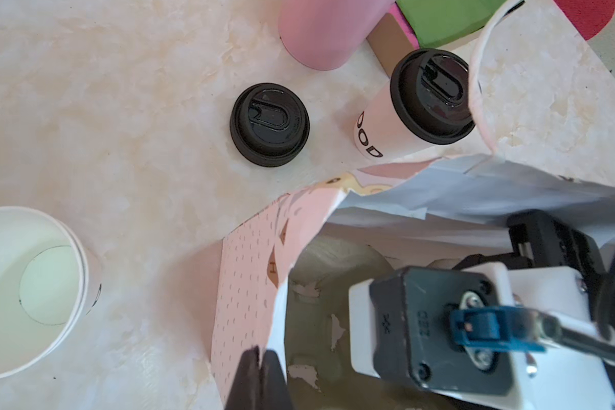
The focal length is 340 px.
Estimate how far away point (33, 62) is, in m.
0.359
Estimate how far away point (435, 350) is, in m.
0.121
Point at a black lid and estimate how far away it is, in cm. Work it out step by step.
Position in the image: (271, 119)
Edges: (240, 152), (296, 96)
Span in the image = √((296 − 240)² + (152 − 96)²) = 79 px
True span ≈ 8.7 cm
Distance = focal length × true span ÷ span in the image = 340 × 8.7 ÷ 79 = 37.4 cm
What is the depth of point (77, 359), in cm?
30.2
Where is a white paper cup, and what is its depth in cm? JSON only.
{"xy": [8, 279], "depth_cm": 27.0}
